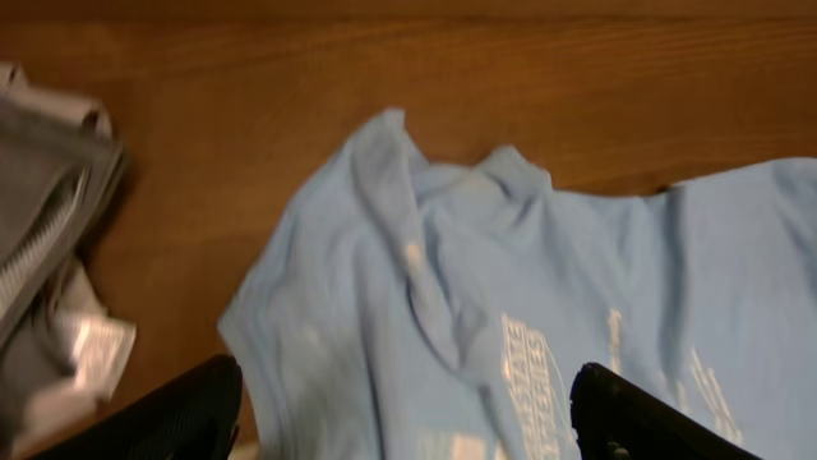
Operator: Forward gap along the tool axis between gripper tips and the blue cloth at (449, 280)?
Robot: Approx. 7.3 inches
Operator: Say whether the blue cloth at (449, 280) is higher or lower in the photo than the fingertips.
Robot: Higher
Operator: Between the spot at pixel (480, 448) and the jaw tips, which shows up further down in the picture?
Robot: The spot at pixel (480, 448)
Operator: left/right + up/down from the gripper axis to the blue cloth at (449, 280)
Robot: Right by 1.2 inches, then down by 3.7 inches
